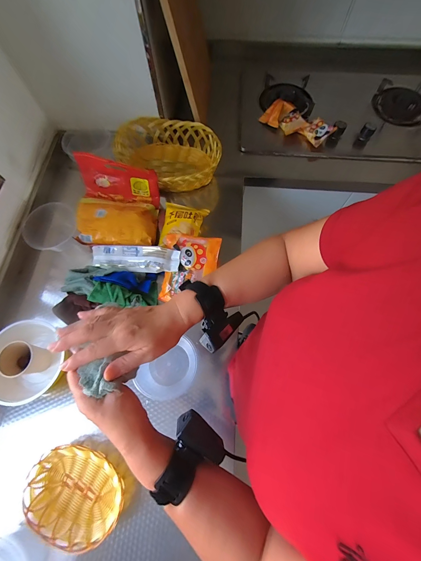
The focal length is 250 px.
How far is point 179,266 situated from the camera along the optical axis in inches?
24.24

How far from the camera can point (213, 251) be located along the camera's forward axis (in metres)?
0.62

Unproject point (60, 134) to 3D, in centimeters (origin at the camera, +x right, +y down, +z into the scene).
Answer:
(-45.4, -44.2, 75.2)

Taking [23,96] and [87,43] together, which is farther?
[23,96]

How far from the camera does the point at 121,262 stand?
2.066 feet

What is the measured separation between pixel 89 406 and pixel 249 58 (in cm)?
117.4

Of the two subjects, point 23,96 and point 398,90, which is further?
point 398,90

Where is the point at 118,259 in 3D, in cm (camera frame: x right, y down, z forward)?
(-23.1, -5.3, 62.7)

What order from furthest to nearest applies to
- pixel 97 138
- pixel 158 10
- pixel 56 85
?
pixel 97 138 → pixel 56 85 → pixel 158 10

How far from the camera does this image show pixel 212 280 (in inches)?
14.14

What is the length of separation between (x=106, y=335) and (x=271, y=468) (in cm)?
23.6

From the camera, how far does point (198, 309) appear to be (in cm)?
34.3

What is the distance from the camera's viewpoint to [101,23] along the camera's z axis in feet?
1.75

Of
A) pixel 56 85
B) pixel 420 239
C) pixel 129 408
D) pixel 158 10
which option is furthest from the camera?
pixel 56 85

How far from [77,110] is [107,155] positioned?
145 millimetres

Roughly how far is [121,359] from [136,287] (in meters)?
0.33

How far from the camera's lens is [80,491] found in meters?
0.49

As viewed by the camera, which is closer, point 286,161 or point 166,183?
point 166,183

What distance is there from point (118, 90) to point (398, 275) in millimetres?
794

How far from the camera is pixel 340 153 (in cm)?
83.1

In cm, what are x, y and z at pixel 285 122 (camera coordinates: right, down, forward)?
(24.2, -51.2, 80.5)

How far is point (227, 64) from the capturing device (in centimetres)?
92.5

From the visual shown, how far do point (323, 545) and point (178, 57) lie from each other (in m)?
0.90
